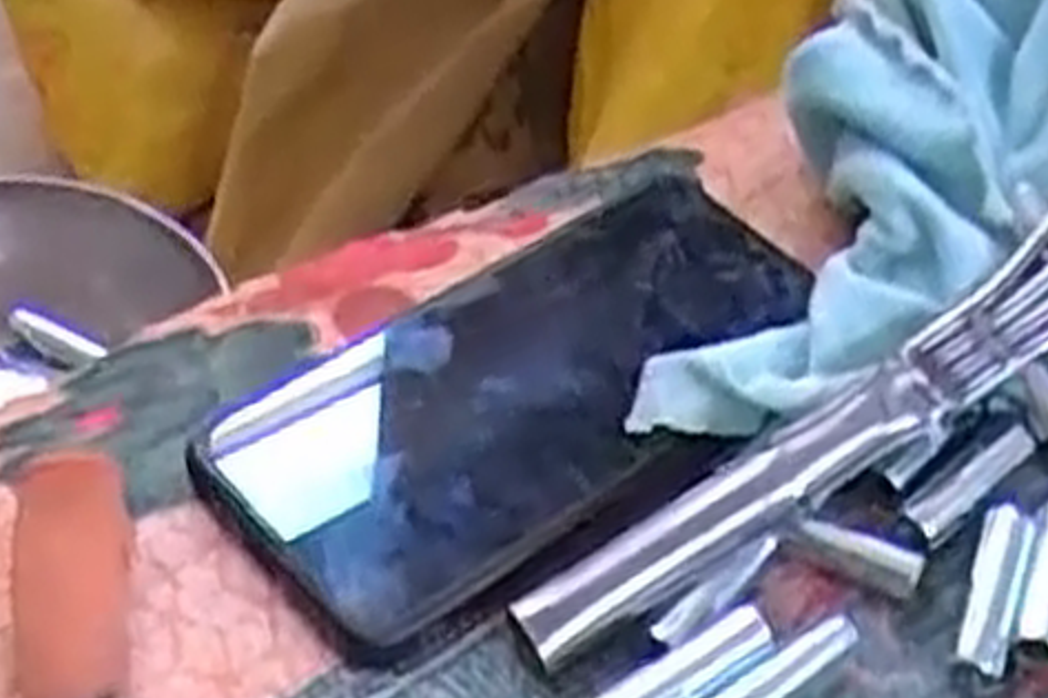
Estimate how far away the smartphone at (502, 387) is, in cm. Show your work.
Edge pixels: (268, 566), (770, 243)
Actual span parallel to the image plane ≈ 14.9 cm
Span in the image = √((770 - 268)² + (566 - 243)²) = 597 px
Focal length ≈ 1710 px
Depth = focal length · actual span / span in the image = 1710 · 14.9 / 597 = 42.7 cm
